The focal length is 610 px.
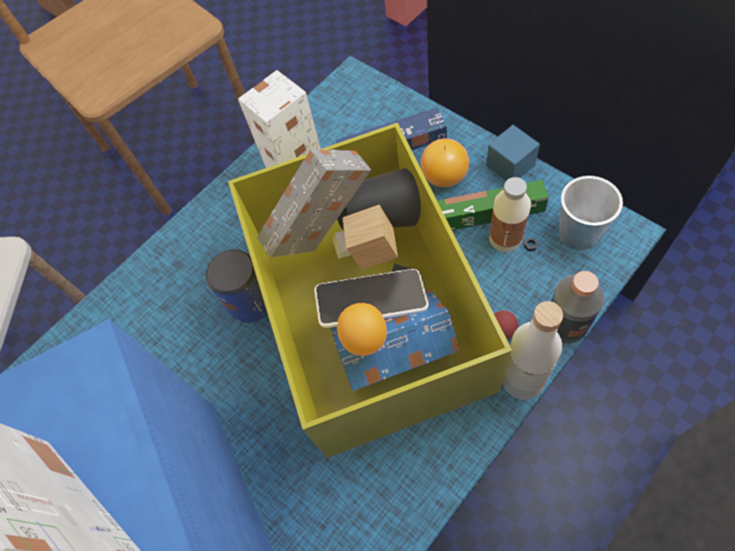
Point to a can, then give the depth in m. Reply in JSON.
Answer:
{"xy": [236, 286], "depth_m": 0.865}

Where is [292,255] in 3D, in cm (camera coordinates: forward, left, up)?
(100.4, 12.3, 3.2)

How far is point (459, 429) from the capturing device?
85.0cm

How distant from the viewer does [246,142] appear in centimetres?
203.6

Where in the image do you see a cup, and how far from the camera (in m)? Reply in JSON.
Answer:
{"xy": [587, 208], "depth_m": 0.955}

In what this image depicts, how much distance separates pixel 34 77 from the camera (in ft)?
7.517

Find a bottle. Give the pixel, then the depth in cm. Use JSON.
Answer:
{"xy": [510, 216], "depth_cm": 88.2}

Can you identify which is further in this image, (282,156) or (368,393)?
(282,156)

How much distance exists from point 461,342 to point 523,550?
0.749 metres

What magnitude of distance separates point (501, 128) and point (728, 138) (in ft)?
1.719

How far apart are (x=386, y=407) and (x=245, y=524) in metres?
0.219

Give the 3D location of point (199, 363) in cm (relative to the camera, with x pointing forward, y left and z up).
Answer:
(93.6, 25.7, -13.5)

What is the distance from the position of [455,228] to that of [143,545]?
25.81 inches

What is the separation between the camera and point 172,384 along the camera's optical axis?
28.86 inches

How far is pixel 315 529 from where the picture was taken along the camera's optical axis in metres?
0.809

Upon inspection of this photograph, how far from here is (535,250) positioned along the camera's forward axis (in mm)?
963

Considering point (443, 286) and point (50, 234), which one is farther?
point (50, 234)

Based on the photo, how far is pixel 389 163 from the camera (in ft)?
3.147

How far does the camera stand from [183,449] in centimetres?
63.9

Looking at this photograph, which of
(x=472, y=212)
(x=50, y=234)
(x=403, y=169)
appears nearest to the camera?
(x=403, y=169)
